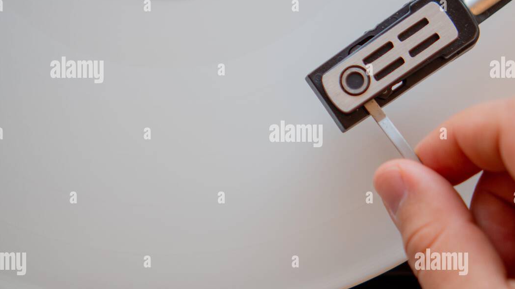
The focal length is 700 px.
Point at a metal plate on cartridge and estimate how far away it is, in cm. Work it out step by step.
Pixel: (391, 55)
Edges: (330, 99), (448, 16)
Size in the image = sqrt((448 - 330)^2 + (99 - 16)^2) = 144 px
True size: about 4.2 cm
Distance from the camera = focal length * true size / size in the image = 700 * 4.2 / 144 = 20.4 cm
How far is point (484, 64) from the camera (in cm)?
22.6
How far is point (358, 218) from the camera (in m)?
0.227
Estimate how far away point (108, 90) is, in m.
0.232
